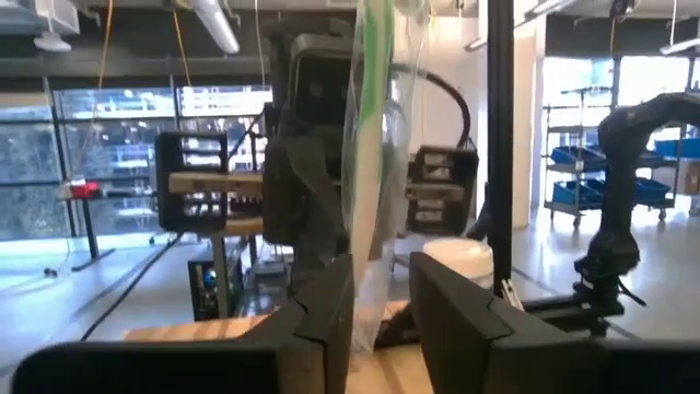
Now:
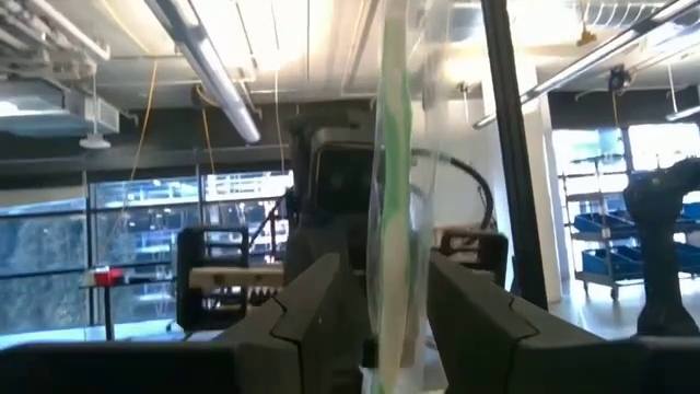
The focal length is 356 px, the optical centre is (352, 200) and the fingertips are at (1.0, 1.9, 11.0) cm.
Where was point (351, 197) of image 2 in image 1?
[330, 110]
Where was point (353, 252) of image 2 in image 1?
[330, 163]
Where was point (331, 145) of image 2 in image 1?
[311, 52]
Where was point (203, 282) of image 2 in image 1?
[183, 188]
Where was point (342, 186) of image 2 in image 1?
[322, 96]
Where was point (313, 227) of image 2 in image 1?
[291, 136]
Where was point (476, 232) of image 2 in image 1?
[450, 150]
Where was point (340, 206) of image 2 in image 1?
[319, 117]
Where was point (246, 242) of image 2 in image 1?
[225, 151]
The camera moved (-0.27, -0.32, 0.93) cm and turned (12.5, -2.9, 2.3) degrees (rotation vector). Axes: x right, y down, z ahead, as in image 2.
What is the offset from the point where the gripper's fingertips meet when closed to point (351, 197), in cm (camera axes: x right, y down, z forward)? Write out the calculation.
In image 1: (330, 110)
Lens distortion: small
Corrected for the turn = (330, 110) rotated by (-12.5, 2.9, -2.3) degrees = (347, 190)
Parallax in y = 190 - 197 = -7 px, too small to triangulate
Depth by eye ≈ 21.1 cm
Right of the camera = (x - centre x) × depth / focal length = (351 - 352) × 21.1 / 356 = -0.1 cm
Down from the camera = (y - centre y) × depth / focal length = (197 - 200) × 21.1 / 356 = -0.2 cm
From the fingertips = (right, down, depth) - fingertips = (-0.1, -0.2, 21.1) - (1.0, 1.9, 11.0) = (-1.1, -2.1, 10.1) cm
Between the fingers? no
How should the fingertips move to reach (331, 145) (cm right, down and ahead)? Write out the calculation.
In image 1: (311, 52)
Lens distortion: small
Corrected for the turn = (311, 52) rotated by (-12.5, 2.9, -2.3) degrees = (327, 138)
Parallax in y = 138 - 145 = -7 px, too small to triangulate
Depth by eye ≈ 20.0 cm
Right of the camera = (x - centre x) × depth / focal length = (331 - 352) × 20.0 / 356 = -1.2 cm
Down from the camera = (y - centre y) × depth / focal length = (145 - 200) × 20.0 / 356 = -3.1 cm
From the fingertips = (right, down, depth) - fingertips = (-1.2, -3.1, 20.0) - (1.0, 1.9, 11.0) = (-2.2, -5.0, 9.0) cm
Between the fingers? no
